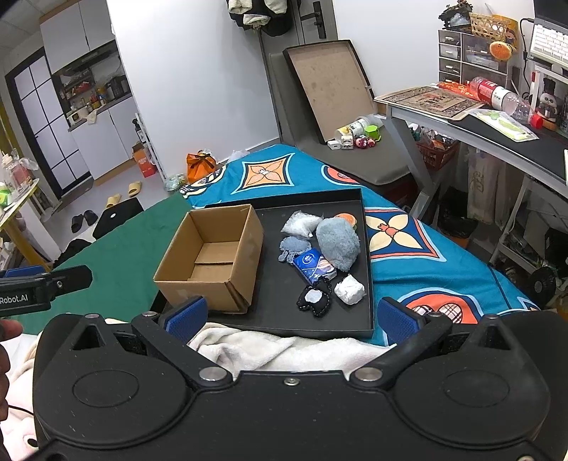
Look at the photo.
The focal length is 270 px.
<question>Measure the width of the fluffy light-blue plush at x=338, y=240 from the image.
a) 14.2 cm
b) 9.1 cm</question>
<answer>b</answer>
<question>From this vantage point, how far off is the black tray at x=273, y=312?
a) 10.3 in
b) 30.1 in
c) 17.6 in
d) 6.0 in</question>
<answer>c</answer>
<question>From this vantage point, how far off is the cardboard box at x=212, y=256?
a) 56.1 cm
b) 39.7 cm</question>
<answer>a</answer>
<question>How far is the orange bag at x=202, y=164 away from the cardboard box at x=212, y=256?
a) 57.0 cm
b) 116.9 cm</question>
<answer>b</answer>
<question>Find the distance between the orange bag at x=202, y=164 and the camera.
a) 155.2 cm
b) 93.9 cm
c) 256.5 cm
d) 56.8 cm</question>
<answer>a</answer>
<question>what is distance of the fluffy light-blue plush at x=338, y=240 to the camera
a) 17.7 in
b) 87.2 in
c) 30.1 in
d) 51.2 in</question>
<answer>a</answer>
